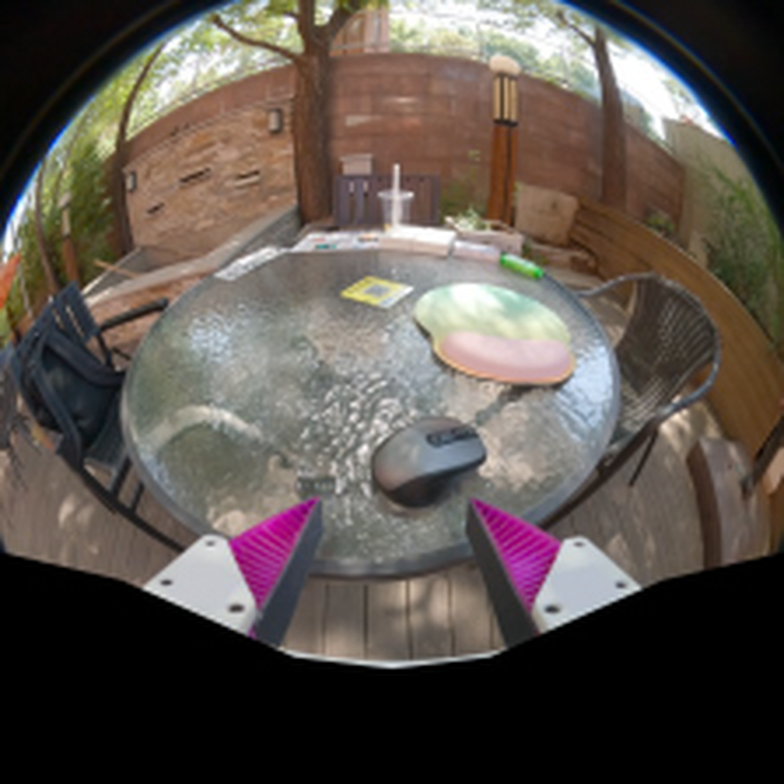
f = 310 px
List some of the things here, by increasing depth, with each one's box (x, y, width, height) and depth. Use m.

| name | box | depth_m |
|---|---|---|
| black computer mouse | [371, 416, 115, 92] | 0.209 |
| colorful mouse pad | [413, 284, 161, 101] | 0.380 |
| yellow card | [343, 276, 70, 32] | 0.466 |
| green marker | [500, 252, 42, 28] | 0.552 |
| clear plastic cup | [378, 189, 35, 42] | 0.656 |
| white paper | [290, 231, 88, 21] | 0.687 |
| black chair | [332, 175, 109, 53] | 1.200 |

